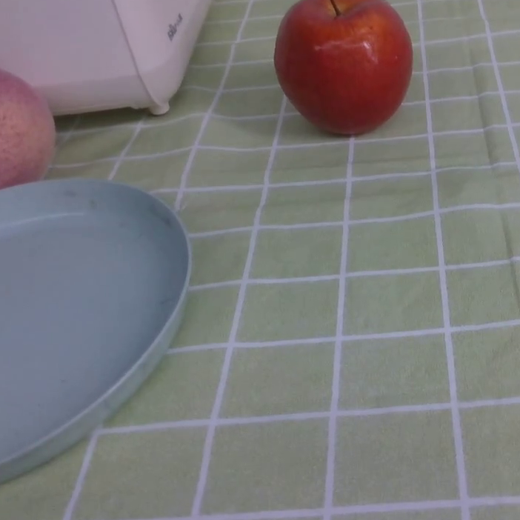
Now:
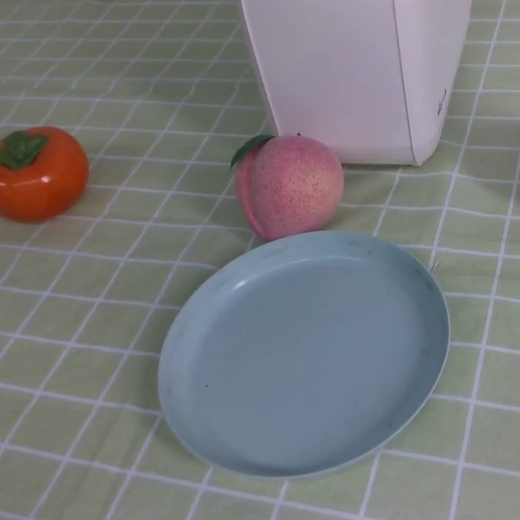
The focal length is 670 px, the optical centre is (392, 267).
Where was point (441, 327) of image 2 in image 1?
[184, 264]
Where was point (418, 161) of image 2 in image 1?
[156, 98]
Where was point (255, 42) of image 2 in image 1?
out of view
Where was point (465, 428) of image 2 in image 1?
[220, 378]
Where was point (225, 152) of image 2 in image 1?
out of view
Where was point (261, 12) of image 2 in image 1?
out of view
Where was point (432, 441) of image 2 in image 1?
[174, 403]
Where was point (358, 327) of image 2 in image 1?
[74, 288]
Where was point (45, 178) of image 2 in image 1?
out of view
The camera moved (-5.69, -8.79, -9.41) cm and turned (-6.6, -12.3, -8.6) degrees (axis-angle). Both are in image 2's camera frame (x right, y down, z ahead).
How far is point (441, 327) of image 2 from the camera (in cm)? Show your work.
In image 1: (184, 264)
Lens distortion: small
Without the rotation = (184, 264) rotated by (6.6, 12.3, 8.6) degrees = (341, 169)
Disparity in y = 169 - 327 = -158 px
Pixels from centre = 169 - 267 = -98 px
Depth = (focal length * move down - pixels from centre * move ahead) / disparity = (670 * (-8.79) - (-98) * (-9.41)) / (-158) = (-5889.3 - 922.18) / (-158) = -6811.48 / (-158) = 43.1 cm
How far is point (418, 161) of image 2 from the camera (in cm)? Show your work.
In image 1: (156, 98)
Lens distortion: small
Without the rotation = (156, 98) rotated by (6.6, 12.3, 8.6) degrees = (335, 0)
Disparity in y = 0 - 161 = -161 px
Pixels from centre = 0 - 267 = -267 px
Depth = (focal length * move down - pixels from centre * move ahead) / disparity = (670 * (-8.79) - (-267) * (-9.41)) / (-161) = (-5889.3 - 2512.47) / (-161) = -8401.77 / (-161) = 52.2 cm
